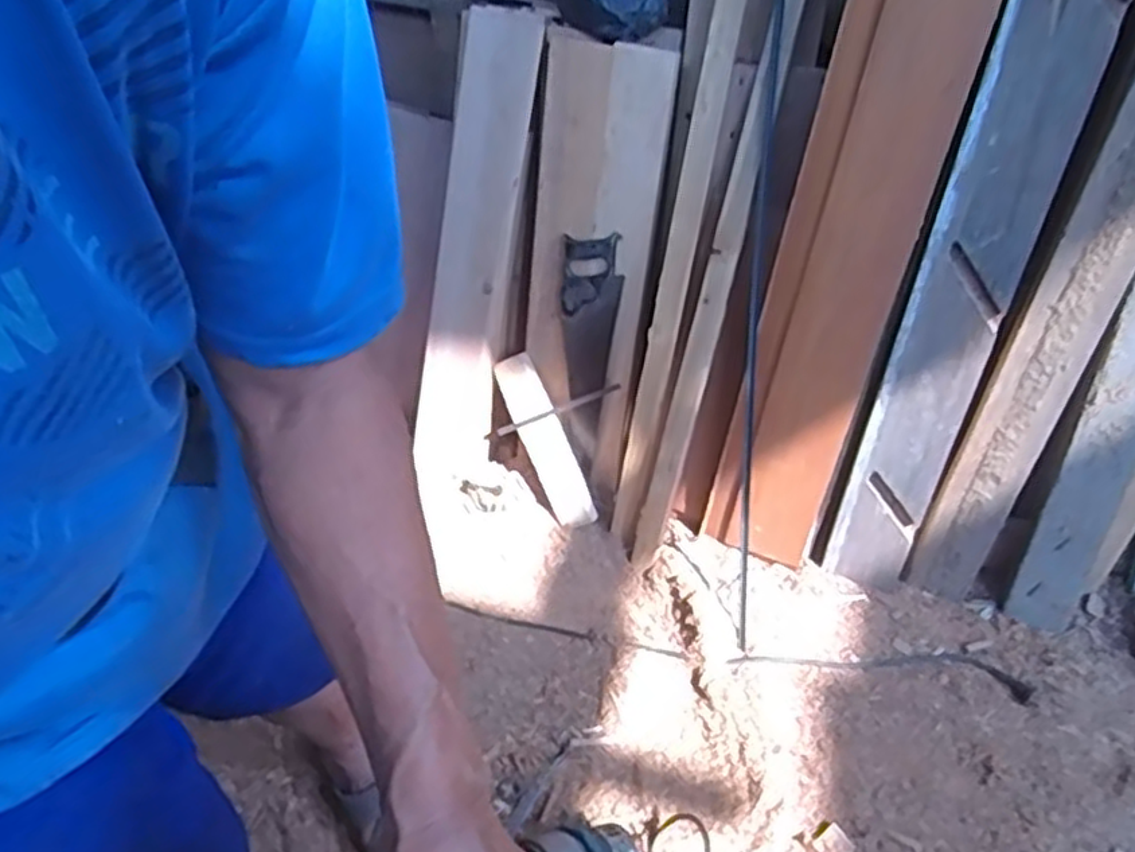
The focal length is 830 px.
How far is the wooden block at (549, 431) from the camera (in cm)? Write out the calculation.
Endpoints: (508, 358), (582, 527)
Actual span ≈ 33.8 cm
Span in the image = √((582 - 508)² + (527 - 358)²) = 184 px
Depth = focal length × actual span / span in the image = 830 × 33.8 / 184 = 152.5 cm
